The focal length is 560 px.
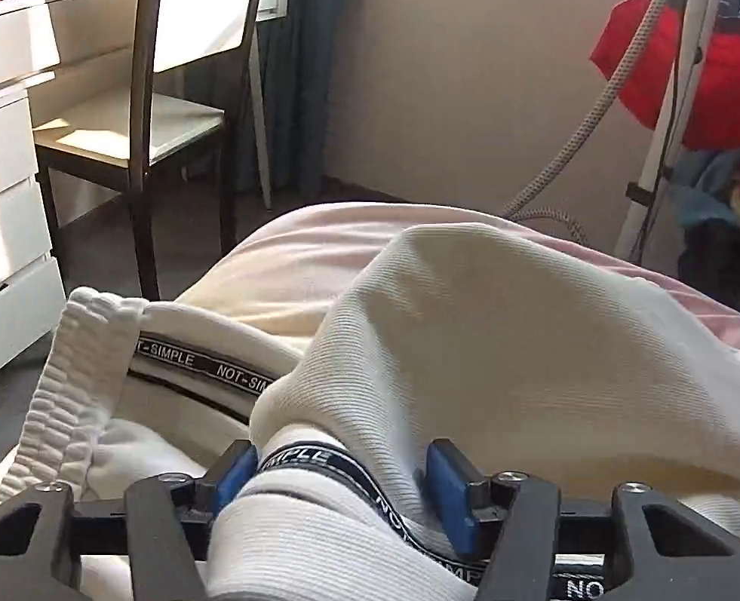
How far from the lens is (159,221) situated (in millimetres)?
1624

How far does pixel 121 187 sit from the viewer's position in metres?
1.077

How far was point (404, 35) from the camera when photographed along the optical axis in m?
1.447

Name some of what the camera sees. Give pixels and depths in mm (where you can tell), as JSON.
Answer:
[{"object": "cream ribbed garment", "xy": [506, 335]}, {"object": "chair", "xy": [182, 56], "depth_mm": 992}]

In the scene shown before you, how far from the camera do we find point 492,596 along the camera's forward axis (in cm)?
6.5

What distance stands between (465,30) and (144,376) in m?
1.396

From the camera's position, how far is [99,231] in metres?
1.535

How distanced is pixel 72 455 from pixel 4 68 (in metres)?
0.816

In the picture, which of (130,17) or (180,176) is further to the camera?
(180,176)

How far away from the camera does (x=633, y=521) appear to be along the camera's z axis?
0.081 meters

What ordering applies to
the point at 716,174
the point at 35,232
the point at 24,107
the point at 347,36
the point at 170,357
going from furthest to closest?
the point at 347,36, the point at 716,174, the point at 35,232, the point at 24,107, the point at 170,357

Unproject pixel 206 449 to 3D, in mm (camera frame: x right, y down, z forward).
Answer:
(-68, 62, 221)

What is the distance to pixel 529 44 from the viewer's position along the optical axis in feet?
4.286

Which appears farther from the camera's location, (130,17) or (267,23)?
(267,23)

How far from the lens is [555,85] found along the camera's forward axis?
4.350 ft

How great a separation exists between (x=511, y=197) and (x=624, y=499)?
1.530m

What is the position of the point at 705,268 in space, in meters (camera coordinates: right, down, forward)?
(0.659, -0.066, 0.964)

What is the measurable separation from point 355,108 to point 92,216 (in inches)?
33.35
